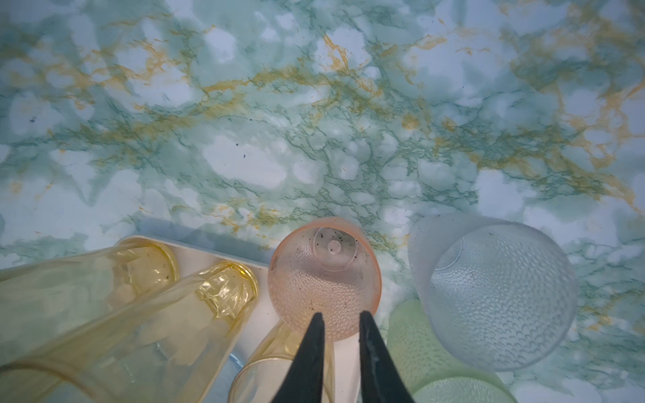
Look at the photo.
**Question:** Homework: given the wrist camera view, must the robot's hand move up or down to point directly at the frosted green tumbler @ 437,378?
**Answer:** down

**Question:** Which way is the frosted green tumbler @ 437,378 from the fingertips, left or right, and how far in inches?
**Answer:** right 2.1

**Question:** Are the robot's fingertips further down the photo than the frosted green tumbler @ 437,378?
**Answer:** no

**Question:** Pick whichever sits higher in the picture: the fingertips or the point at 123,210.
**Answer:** the point at 123,210

